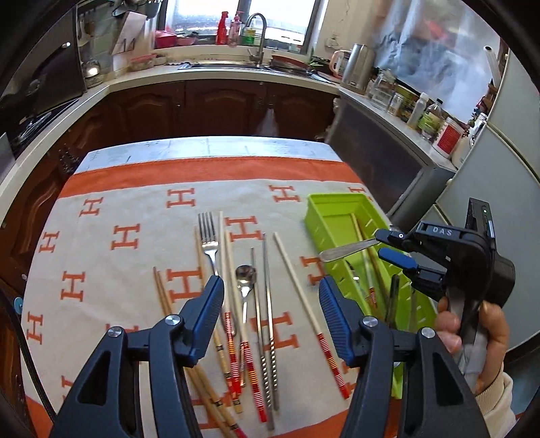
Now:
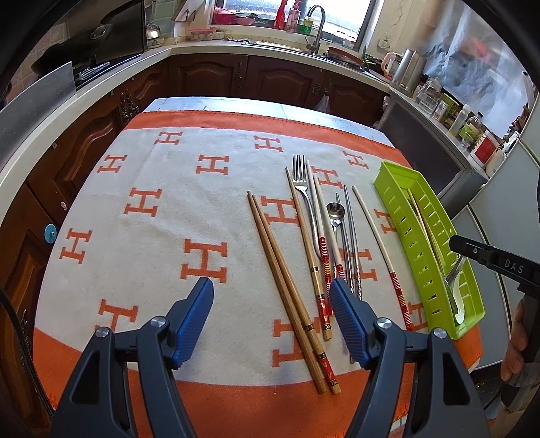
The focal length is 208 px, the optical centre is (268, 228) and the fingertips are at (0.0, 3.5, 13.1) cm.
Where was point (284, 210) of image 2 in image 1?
[189, 283]
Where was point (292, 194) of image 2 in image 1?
[198, 262]
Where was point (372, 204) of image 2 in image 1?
[299, 250]
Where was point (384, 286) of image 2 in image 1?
[308, 352]
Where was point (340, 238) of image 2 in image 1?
[251, 305]
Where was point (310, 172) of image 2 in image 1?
[221, 228]
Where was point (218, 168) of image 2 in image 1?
[130, 241]
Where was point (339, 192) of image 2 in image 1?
[256, 245]
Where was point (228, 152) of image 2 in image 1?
[140, 218]
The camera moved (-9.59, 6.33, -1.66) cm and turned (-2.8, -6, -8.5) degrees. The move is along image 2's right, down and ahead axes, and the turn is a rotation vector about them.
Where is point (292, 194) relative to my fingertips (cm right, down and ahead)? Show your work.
Same point in image 1: (198, 262)
Lens distortion: small
With the camera's turn undone = (198, 262) rotated by (2.8, 6, 8.5) degrees = (218, 242)
Disparity in x = 218 - 292 = -74 px
Pixels from centre = 218 - 268 = -50 px
Depth = (focal length * move right - pixels from centre * move ahead) / disparity = (208 * (-9.59) - (-50) * (-1.66)) / (-74) = (-1994.72 - 83) / (-74) = -2077.72 / (-74) = 28.1 cm
Right of the camera = (x - centre x) * depth / focal length = (292 - 268) * 28.1 / 208 = 3.2 cm
Down from the camera = (y - centre y) * depth / focal length = (194 - 228) * 28.1 / 208 = -4.6 cm
Offset = (right, down, depth) - fingertips = (3.2, -4.6, 28.1) - (0.0, 3.5, 13.1) = (3.2, -8.1, 15.0) cm
If I closed now, would that point be between the fingertips? no
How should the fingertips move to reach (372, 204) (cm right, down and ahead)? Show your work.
Same point in image 1: (299, 250)
Lens distortion: too large to triangulate
Depth ~ 29.9 cm
Right of the camera ~ 16.5 cm
Down from the camera ~ -3.9 cm
Offset = (right, down, depth) - fingertips = (16.5, -3.9, 29.9) - (0.0, 3.5, 13.1) = (16.5, -7.4, 16.8) cm
If I closed now, would that point be between the fingertips? no
